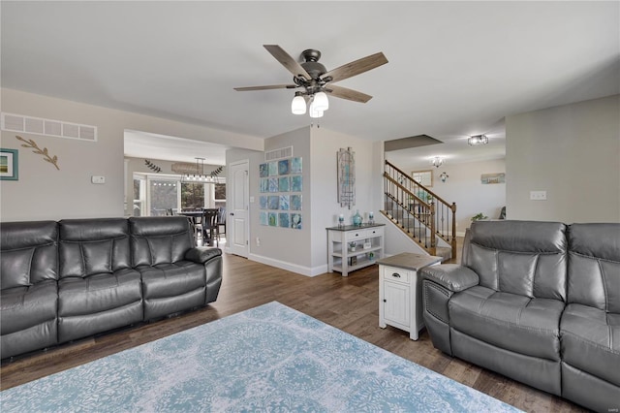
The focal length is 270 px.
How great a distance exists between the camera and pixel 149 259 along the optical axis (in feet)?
10.6

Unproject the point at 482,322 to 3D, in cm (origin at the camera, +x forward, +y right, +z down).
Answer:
(186, 119, 79)

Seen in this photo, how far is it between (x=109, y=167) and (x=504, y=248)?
15.3 ft

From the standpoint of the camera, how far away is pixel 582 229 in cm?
205

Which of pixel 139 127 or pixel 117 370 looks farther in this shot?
pixel 139 127

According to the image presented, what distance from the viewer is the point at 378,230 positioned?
5.21 metres

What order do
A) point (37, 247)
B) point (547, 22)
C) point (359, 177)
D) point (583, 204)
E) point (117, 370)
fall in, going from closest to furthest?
point (117, 370), point (547, 22), point (37, 247), point (583, 204), point (359, 177)

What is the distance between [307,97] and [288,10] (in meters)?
0.92

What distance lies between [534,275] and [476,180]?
727 cm

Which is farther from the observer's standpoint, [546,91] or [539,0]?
[546,91]

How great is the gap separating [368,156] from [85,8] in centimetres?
482

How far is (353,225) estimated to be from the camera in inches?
202

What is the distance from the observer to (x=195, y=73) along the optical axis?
261 cm

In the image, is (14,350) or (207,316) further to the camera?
(207,316)

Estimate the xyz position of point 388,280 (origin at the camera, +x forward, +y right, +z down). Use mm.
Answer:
(2584, 754, 708)

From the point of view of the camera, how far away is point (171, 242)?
3.45 m

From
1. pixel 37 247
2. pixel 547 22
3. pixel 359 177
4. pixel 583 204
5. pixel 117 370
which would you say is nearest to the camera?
pixel 117 370

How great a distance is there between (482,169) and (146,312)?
915 centimetres

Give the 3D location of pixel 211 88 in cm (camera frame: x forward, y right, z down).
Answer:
(297, -108, -129)

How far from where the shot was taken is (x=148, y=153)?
720 cm

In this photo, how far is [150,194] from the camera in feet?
27.5

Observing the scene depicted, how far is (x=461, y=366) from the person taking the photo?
2.02 m

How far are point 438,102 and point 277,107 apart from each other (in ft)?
6.77
